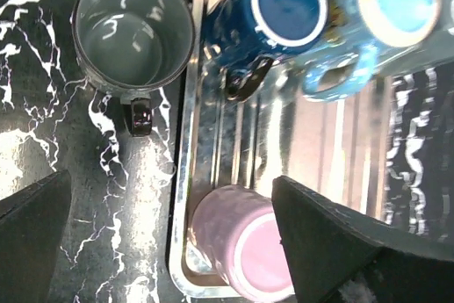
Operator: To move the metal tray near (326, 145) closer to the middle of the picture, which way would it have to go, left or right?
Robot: Left
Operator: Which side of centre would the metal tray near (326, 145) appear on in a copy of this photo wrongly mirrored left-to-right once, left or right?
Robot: Left
